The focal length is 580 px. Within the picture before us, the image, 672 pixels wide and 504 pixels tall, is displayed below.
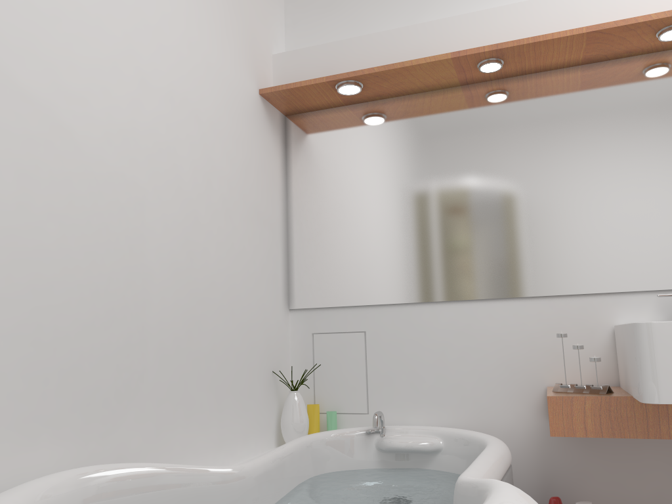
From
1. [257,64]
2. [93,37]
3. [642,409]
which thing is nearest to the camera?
[93,37]

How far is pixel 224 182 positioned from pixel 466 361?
1.14 meters

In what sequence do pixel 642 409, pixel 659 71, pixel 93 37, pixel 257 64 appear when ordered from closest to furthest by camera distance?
pixel 93 37 → pixel 642 409 → pixel 659 71 → pixel 257 64

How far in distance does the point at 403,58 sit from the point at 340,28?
1.43ft

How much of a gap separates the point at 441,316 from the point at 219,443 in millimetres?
973

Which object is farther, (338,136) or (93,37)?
(338,136)

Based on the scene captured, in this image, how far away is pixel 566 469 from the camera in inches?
82.5

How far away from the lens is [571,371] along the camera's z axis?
83.9 inches

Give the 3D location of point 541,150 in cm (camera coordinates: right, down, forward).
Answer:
(80, -39, 227)

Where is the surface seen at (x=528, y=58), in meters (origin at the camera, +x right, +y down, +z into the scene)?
(0.72, -0.73, 2.19)

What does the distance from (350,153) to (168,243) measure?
105 cm

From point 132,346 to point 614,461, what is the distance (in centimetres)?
167

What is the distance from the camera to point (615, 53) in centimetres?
217

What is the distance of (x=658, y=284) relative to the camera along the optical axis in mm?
2066

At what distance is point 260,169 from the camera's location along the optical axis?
2387 millimetres

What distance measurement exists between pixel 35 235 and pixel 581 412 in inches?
62.5

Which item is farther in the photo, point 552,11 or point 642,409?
point 552,11

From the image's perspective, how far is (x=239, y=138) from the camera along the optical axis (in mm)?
2231

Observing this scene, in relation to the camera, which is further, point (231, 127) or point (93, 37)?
point (231, 127)

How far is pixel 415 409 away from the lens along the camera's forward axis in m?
2.30

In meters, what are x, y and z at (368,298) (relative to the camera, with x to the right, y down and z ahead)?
(0.14, 0.20, 2.42)

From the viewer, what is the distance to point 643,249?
210 centimetres

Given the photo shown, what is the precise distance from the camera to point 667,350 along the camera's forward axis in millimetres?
1559
